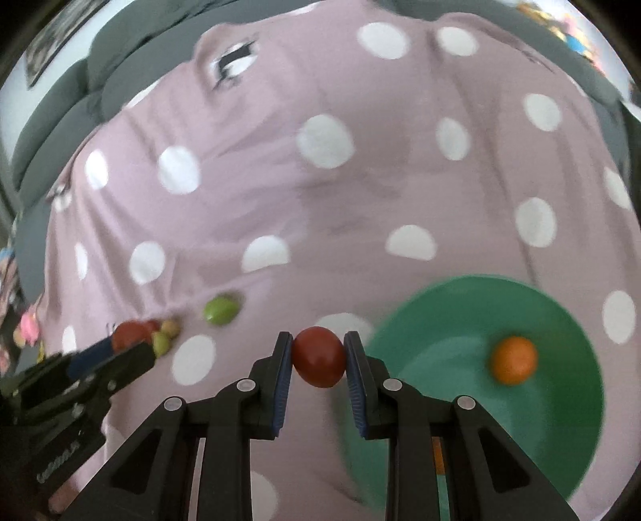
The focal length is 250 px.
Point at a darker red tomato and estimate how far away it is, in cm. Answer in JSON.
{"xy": [319, 359], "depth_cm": 10.6}
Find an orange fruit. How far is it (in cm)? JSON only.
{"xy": [515, 357], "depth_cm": 15.1}
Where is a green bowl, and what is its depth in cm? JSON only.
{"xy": [437, 344], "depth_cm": 20.6}
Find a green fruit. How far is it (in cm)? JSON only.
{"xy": [221, 310], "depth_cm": 28.3}
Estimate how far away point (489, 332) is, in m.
0.189
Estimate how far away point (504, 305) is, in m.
0.172
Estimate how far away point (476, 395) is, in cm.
17.3
